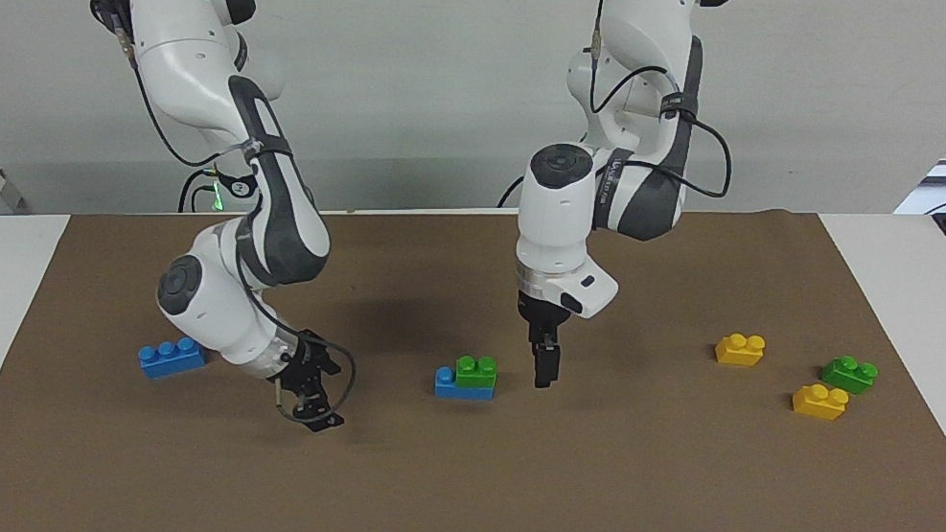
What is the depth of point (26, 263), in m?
1.140
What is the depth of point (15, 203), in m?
1.915
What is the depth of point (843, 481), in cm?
91.9
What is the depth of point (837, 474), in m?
0.924
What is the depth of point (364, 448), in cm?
93.8
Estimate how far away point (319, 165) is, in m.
1.911
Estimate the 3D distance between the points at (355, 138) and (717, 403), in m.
1.317
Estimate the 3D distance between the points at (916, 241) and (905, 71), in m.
0.844
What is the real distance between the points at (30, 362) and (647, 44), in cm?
107.8
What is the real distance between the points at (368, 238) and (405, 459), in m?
0.488
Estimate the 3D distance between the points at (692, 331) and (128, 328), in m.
1.020
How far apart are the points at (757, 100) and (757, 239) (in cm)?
82.2
